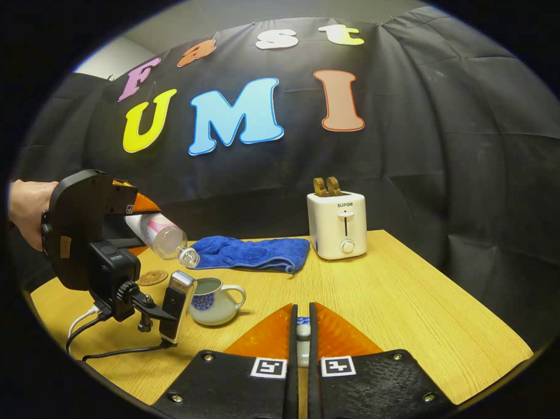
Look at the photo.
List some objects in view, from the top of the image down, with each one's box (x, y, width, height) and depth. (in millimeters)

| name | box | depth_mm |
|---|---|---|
| colorful letter | [313, 70, 52, 61] | 582 |
| colorful letter | [189, 78, 95, 78] | 563 |
| white toaster | [307, 191, 60, 69] | 432 |
| blue towel | [192, 236, 118, 38] | 430 |
| brown round coaster | [135, 270, 33, 16] | 377 |
| white ceramic mug | [189, 277, 57, 49] | 230 |

